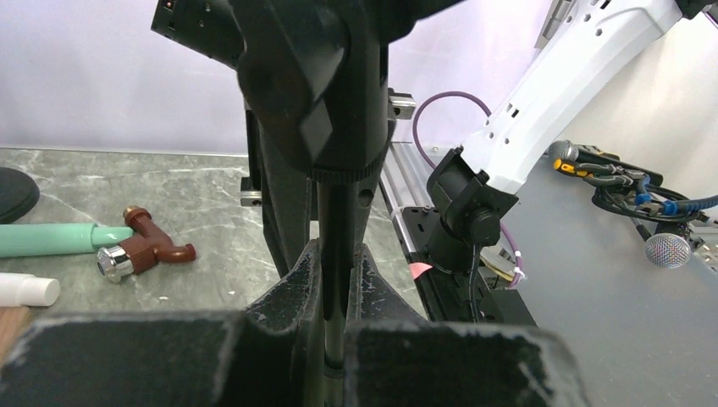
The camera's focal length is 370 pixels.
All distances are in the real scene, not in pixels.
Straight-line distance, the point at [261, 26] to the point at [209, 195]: 462 millimeters.
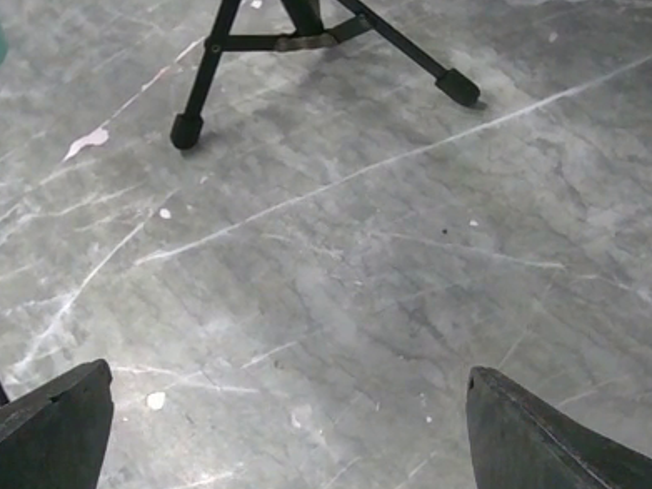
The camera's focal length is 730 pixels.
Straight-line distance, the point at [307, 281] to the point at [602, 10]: 201 millimeters.
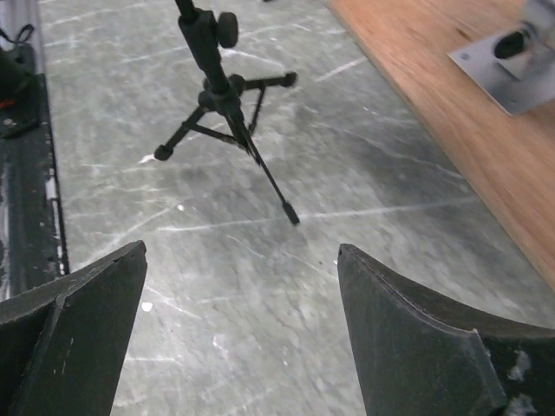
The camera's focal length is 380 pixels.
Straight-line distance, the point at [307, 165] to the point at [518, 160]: 189 millimeters.
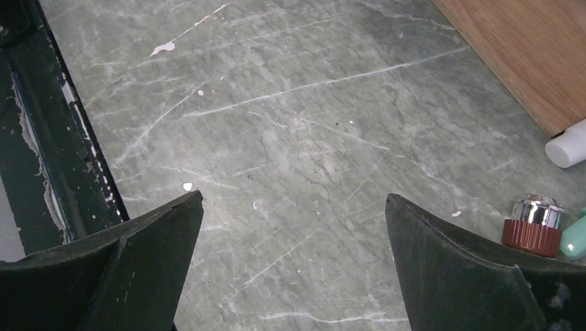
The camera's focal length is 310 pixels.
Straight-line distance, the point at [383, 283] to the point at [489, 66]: 229 millimeters.
